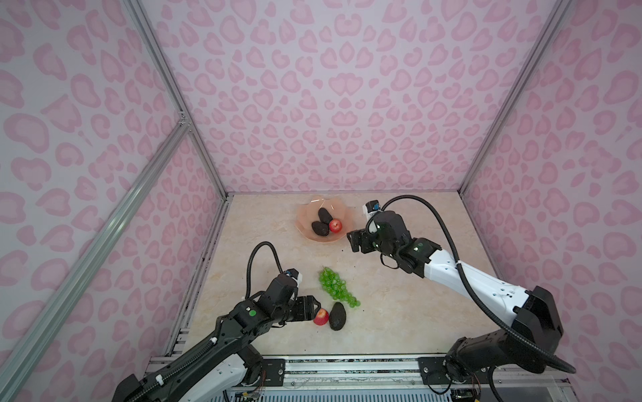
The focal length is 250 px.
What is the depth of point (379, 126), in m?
1.000
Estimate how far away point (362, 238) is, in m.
0.711
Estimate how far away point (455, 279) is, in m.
0.509
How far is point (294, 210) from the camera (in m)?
1.165
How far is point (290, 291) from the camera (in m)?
0.628
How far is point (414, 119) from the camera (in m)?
0.984
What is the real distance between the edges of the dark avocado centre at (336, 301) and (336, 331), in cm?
9.4
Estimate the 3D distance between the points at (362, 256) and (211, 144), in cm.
78.7
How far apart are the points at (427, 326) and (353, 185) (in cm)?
69.2
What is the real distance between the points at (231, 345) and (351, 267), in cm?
54.7
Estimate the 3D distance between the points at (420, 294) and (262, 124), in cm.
88.4
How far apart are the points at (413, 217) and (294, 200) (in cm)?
56.0
